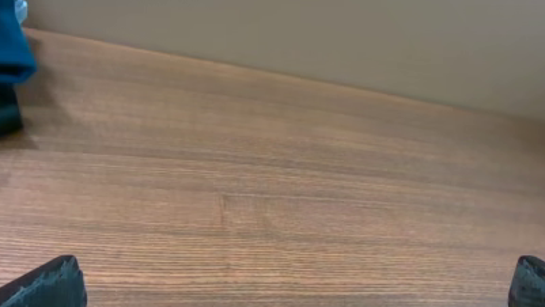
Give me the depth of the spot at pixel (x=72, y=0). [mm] 537 mm
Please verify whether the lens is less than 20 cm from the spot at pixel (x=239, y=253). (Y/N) N
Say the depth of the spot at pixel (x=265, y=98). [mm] 560 mm
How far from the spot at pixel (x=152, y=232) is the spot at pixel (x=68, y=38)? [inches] 13.4 in
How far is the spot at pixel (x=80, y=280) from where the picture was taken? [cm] 9.9 cm
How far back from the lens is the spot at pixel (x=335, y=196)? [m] 0.431 m
